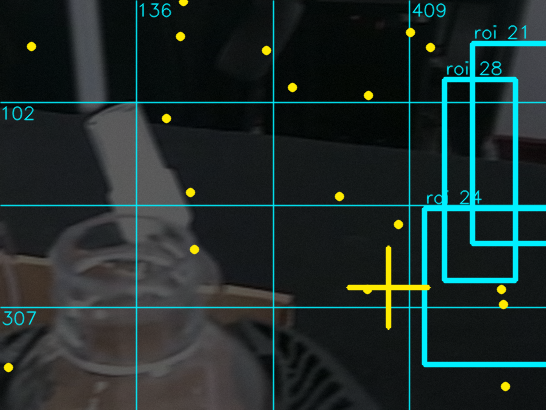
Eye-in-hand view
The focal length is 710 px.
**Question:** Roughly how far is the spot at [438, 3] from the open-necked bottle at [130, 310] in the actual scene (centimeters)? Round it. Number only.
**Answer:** 160

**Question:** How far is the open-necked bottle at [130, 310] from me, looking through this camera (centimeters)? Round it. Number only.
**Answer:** 9

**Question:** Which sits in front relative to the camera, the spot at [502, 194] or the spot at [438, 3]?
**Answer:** spot at [502, 194]

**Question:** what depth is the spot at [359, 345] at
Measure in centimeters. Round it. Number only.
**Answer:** 32

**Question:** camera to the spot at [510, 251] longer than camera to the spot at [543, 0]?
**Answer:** No

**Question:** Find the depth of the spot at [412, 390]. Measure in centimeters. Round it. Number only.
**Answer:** 30

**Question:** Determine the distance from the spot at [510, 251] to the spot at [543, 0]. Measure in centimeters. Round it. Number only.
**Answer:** 143

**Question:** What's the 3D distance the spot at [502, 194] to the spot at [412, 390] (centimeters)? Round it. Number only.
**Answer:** 14

